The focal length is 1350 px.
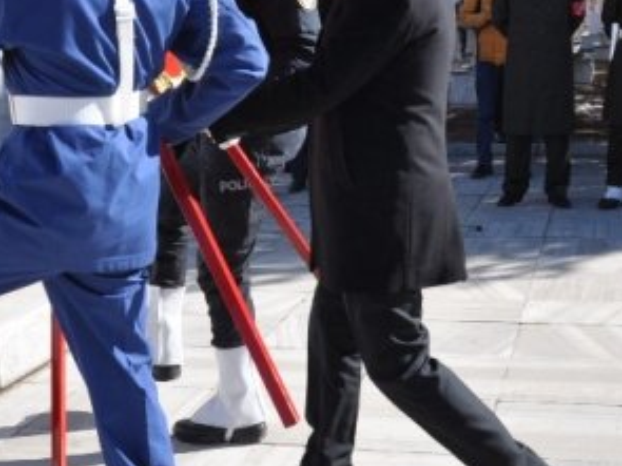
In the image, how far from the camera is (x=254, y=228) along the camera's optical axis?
4826 millimetres

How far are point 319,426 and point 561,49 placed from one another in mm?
6596

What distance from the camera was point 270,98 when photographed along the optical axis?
11.9 ft

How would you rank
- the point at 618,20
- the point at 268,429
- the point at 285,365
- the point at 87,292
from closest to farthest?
the point at 87,292, the point at 268,429, the point at 285,365, the point at 618,20

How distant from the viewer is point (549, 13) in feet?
33.2

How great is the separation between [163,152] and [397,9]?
3.48 ft

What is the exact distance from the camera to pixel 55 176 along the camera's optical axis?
10.4 ft

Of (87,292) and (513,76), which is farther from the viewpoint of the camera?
(513,76)

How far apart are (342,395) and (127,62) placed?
1.31 meters

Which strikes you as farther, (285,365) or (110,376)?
(285,365)

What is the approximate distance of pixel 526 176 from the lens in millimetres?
10247

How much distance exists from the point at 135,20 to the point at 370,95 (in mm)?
700

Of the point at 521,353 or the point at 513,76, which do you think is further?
the point at 513,76

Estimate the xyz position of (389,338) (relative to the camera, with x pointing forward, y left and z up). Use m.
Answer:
(3.67, -0.21, -0.28)

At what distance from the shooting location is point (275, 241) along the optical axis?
8926 mm

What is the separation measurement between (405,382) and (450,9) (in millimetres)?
1035

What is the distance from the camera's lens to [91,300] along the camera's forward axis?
3.33 metres

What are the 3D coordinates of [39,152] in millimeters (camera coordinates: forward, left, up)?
(3201, 651, 191)

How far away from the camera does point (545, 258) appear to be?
8.12 metres

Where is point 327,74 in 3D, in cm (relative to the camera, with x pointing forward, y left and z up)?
(353, -4, 42)

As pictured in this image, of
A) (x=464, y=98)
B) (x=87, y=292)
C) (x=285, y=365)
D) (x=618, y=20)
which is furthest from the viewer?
(x=464, y=98)

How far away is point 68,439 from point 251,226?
1.01 m

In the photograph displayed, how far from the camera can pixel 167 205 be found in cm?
490
